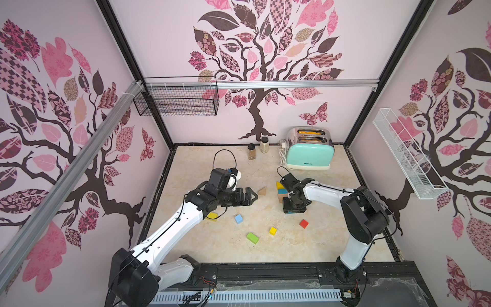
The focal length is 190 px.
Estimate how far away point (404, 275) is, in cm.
76.1
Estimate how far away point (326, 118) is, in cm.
114.4
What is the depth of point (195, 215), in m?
0.509
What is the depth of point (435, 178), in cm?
66.7
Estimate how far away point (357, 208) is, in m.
0.494
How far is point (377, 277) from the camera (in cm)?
75.3
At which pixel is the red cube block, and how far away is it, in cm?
(303, 223), 89.2 cm
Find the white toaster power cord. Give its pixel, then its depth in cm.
(283, 143), 109.2 cm
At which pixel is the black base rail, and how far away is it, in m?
(385, 284), 0.734 m
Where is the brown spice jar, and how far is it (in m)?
(252, 153), 1.128 m
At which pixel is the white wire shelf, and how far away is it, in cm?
(415, 168), 77.0 cm
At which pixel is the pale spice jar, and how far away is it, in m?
(264, 144), 1.136 m
